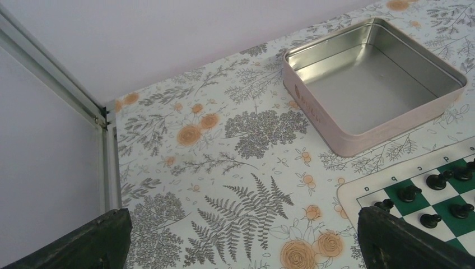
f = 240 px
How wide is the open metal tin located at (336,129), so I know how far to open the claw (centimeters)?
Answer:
19.4cm
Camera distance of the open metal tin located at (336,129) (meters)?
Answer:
0.305m
